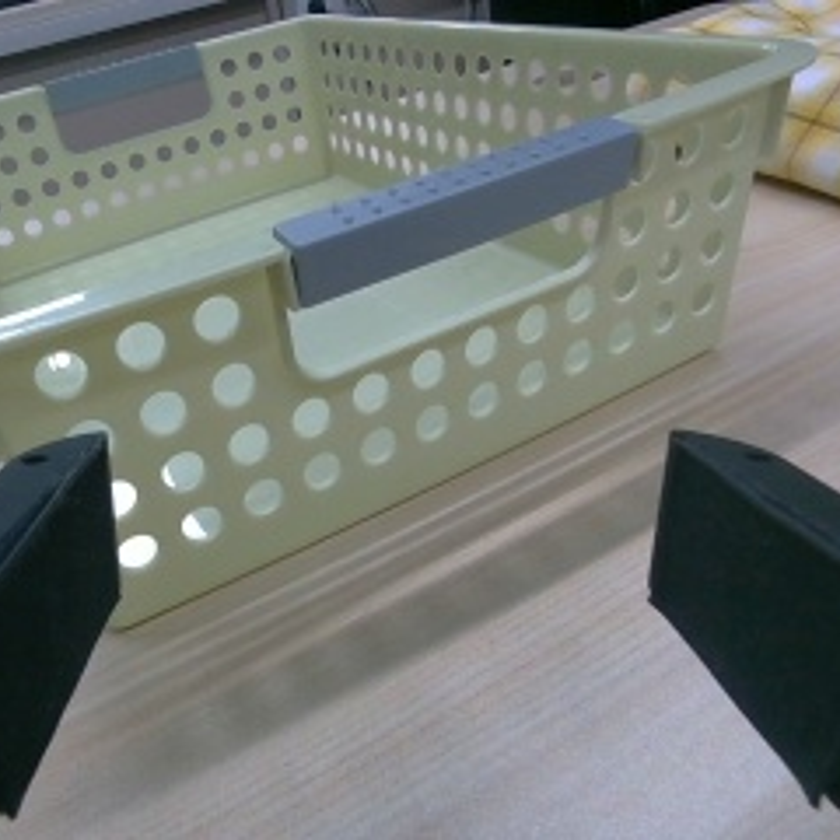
Prompt: How much distance separates the camera from the basket at pixel x=316, y=288?
Response: The camera is 0.136 m from the basket at pixel x=316, y=288.

Prompt: Set the gripper width for the grey handle at pixel x=456, y=208: how wide is it?
Response: It's about 0.014 m across.

Prompt: Report the depth value at the grey handle at pixel x=456, y=208.
Response: 0.141 m.

